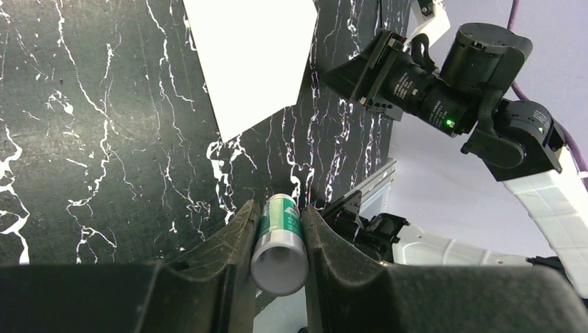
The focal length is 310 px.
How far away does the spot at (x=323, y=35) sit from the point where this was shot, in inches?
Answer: Roughly 17.9 in from the viewpoint.
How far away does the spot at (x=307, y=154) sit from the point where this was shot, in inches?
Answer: Roughly 20.2 in from the viewpoint.
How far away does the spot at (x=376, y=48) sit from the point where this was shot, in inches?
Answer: Roughly 15.3 in from the viewpoint.
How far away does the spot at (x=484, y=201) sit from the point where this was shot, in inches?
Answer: Roughly 29.1 in from the viewpoint.
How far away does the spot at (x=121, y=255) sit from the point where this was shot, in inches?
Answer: Roughly 11.9 in from the viewpoint.
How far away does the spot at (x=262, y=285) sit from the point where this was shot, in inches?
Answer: Roughly 4.2 in from the viewpoint.
